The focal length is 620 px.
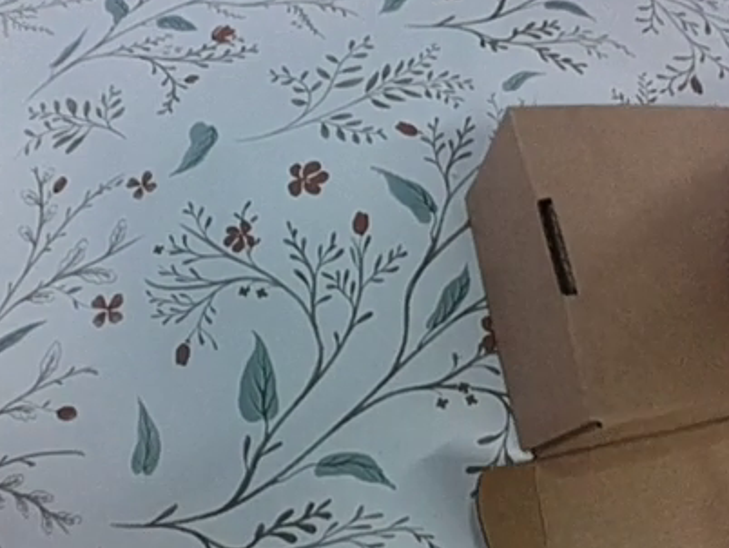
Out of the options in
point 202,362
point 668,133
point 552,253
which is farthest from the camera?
point 202,362

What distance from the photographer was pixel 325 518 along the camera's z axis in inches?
7.66

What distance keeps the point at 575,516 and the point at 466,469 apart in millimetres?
42

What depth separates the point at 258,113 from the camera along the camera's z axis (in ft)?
0.843

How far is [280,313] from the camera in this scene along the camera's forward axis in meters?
0.222

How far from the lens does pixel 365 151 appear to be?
9.87 inches

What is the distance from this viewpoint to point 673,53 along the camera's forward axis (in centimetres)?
28.5

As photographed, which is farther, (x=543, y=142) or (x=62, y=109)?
(x=62, y=109)

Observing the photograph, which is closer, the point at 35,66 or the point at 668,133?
the point at 668,133

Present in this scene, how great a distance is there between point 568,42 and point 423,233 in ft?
0.442

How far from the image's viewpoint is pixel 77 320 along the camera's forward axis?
0.716 ft

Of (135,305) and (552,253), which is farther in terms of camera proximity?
(135,305)

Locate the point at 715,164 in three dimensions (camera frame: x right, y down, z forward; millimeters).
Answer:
(118, -38, 183)

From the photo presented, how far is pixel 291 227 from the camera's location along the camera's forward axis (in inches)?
9.29

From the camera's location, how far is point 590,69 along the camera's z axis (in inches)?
10.85

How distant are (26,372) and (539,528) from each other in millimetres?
195

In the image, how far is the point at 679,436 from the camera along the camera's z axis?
0.204 metres

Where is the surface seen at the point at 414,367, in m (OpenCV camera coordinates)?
(0.018, 0.033, 0.216)

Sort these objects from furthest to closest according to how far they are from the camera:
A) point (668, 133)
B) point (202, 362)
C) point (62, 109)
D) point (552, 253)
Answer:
1. point (62, 109)
2. point (202, 362)
3. point (668, 133)
4. point (552, 253)

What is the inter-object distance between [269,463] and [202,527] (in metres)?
0.032

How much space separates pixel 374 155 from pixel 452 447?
12.0 centimetres

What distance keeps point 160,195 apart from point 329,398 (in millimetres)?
107

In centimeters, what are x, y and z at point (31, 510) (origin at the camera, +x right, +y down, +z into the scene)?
(-12.0, 8.4, 18.9)
